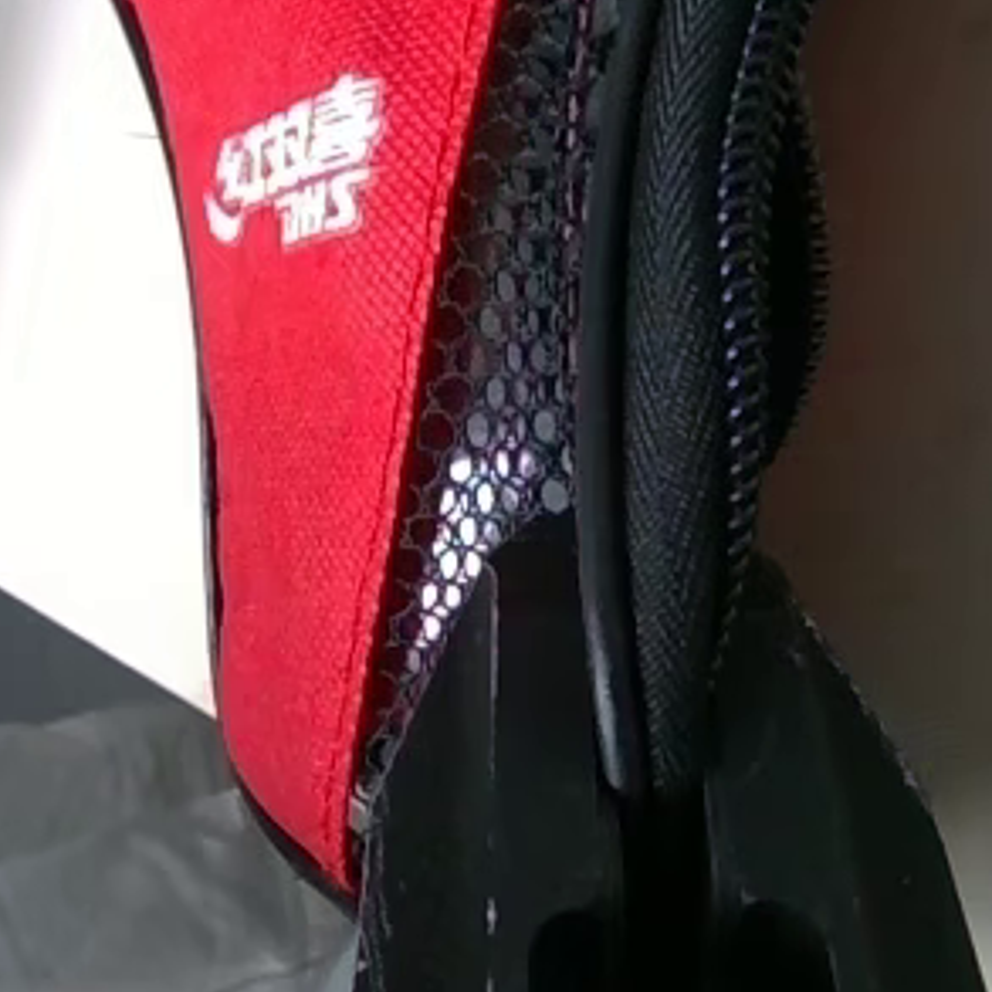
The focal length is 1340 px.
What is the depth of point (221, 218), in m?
0.138
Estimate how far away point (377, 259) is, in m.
0.117
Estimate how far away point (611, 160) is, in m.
0.090
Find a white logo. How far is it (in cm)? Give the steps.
Pixel: (306, 160)
Edge pixels: (292, 106), (292, 245)
Size in the image = 245 - 106 = 139 px
Real size ≈ 1.3 cm
Depth = focal length · real size / size in the image = 1340 · 1.3 / 139 = 12.5 cm
